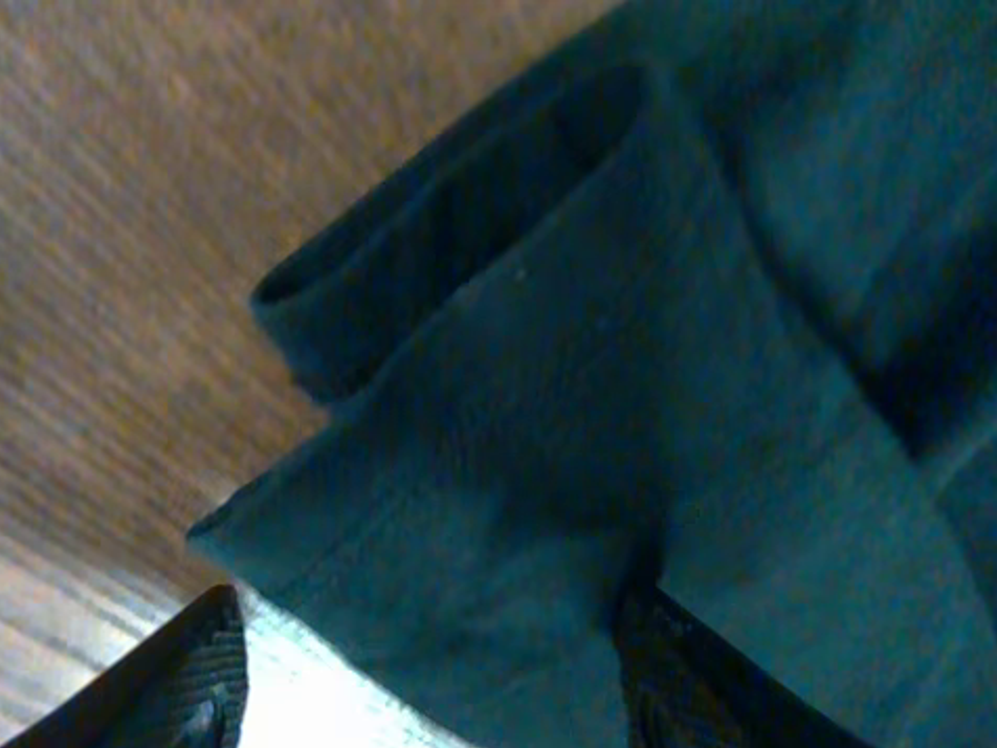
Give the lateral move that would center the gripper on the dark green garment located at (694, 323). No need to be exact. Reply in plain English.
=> About 31 mm right, I think.
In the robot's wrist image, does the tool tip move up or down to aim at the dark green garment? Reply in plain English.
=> Up, in its own frame.
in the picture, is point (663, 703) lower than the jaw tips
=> Yes.
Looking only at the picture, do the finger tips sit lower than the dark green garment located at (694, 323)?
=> Yes.
